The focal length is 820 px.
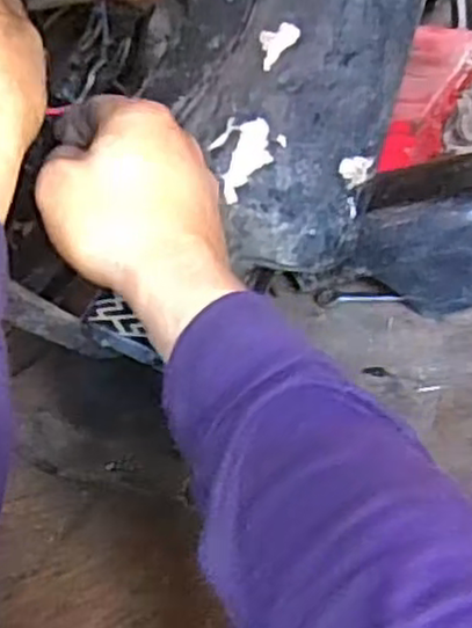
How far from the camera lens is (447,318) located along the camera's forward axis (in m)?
0.680

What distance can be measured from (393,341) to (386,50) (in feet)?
0.964

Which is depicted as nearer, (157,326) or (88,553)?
(157,326)

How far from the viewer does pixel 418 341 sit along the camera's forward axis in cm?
65.2

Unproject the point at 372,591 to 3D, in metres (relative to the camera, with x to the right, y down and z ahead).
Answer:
(0.044, 0.089, 0.254)

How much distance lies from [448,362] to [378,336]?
68 mm

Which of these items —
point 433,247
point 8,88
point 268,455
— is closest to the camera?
point 268,455

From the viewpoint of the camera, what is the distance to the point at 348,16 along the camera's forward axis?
0.396m

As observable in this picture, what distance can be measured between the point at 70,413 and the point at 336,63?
11.36 inches

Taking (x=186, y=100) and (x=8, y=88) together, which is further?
(x=186, y=100)

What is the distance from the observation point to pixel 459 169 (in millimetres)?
675

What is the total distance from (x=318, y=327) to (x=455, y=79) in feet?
1.843

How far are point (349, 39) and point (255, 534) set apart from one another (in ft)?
0.794

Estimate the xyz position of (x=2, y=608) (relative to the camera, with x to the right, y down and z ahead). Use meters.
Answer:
(-0.120, 0.154, 0.430)

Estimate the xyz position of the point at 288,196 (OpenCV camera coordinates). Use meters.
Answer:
(0.028, -0.062, 0.441)

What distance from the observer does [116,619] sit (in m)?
0.425

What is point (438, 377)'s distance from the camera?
60.6cm

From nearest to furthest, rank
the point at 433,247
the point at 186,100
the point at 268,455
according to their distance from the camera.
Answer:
the point at 268,455 → the point at 186,100 → the point at 433,247

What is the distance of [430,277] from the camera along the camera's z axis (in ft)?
2.186

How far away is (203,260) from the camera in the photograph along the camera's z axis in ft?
1.198

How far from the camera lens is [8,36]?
356 mm

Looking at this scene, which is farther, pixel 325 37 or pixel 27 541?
pixel 27 541

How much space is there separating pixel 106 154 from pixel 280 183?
9.5cm
